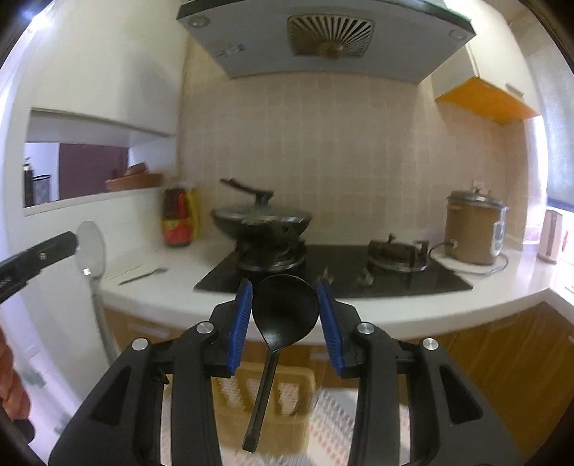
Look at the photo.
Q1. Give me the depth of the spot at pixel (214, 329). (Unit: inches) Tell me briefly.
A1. The depth of the spot at pixel (214, 329) is 3.0 in.

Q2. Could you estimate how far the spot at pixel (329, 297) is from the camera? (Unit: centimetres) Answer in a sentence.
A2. Looking through the camera, the spot at pixel (329, 297) is about 10.2 cm away.

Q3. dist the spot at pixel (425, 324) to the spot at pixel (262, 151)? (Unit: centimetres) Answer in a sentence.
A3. The estimated distance from the spot at pixel (262, 151) to the spot at pixel (425, 324) is 84.2 cm.

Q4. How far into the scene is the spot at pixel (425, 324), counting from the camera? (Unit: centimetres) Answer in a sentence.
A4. From the lens, the spot at pixel (425, 324) is about 35.4 cm away.

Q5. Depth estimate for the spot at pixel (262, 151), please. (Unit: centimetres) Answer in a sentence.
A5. In this image, the depth of the spot at pixel (262, 151) is roughly 88.9 cm.

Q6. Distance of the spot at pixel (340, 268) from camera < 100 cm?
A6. yes

